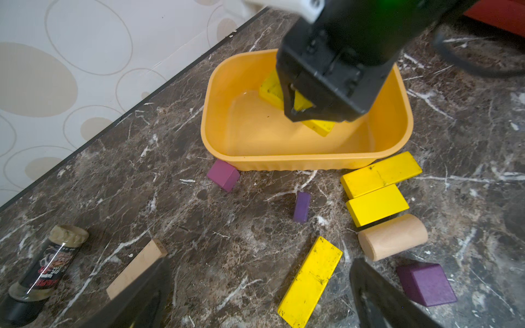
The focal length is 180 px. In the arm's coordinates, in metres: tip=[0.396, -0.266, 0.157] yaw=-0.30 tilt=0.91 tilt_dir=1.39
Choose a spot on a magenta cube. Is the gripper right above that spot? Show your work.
Magenta cube: pixel (425, 284)
Where the gripper would land: (278, 259)
Error right in the picture ≈ 0.140 m
Error up in the picture ≈ -0.020 m
Picture right, in the arm's axes = (cos(yaw), sin(yaw)) = (cos(-0.30), sin(-0.30)) = (0.955, -0.296)
Picture up, in the arm's axes = (-sin(yaw), cos(yaw)) = (0.296, 0.955)
Move = error right × picture right + error up × picture up = 0.140 × (0.955, -0.296) + (-0.020) × (0.296, 0.955) = (0.128, -0.061) m
Goal = tip + move = (0.396, -0.266) + (0.128, -0.061) = (0.524, -0.327) m
Length of the move = √(0.128² + (-0.061)²) = 0.142 m
Lined up (within 0.02 m)? 0.142 ≥ 0.02, so no
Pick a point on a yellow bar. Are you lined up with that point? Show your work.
Yellow bar: pixel (298, 304)
Where the gripper would land: (278, 259)
Error right in the picture ≈ 0.020 m
Error up in the picture ≈ -0.041 m
Picture right, in the arm's axes = (cos(yaw), sin(yaw)) = (cos(-0.30), sin(-0.30)) = (0.955, -0.296)
Picture up, in the arm's axes = (-sin(yaw), cos(yaw)) = (0.296, 0.955)
Move = error right × picture right + error up × picture up = 0.020 × (0.955, -0.296) + (-0.041) × (0.296, 0.955) = (0.007, -0.045) m
Goal = tip + move = (0.396, -0.266) + (0.007, -0.045) = (0.403, -0.311) m
Length of the move = √(0.007² + (-0.045)²) = 0.046 m
Lined up (within 0.02 m)? 0.046 ≥ 0.02, so no
